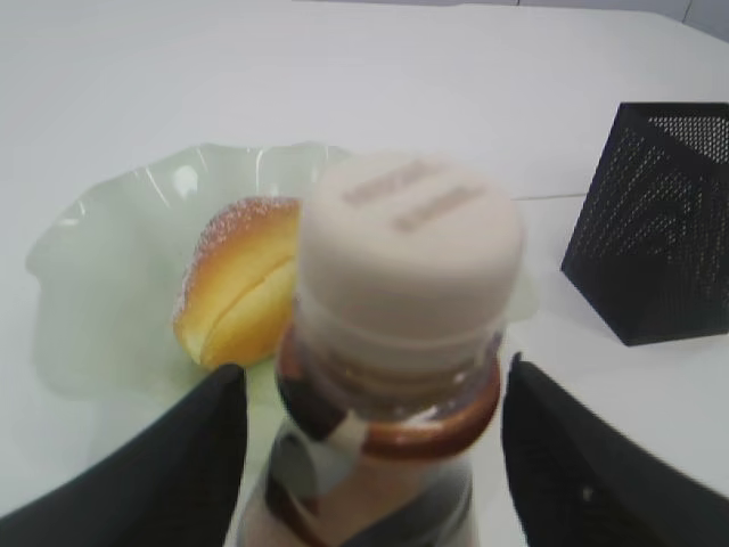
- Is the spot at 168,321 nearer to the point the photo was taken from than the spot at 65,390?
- No
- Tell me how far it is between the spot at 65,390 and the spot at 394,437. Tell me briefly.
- Straight line: 0.155 m.
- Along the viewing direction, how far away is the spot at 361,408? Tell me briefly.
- The depth is 0.082 m.
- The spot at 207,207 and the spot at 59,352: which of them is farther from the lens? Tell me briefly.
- The spot at 207,207 is the farther one.
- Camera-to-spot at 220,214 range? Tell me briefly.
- Estimated at 0.264 m.
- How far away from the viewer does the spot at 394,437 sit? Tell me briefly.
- Depth: 0.082 m.
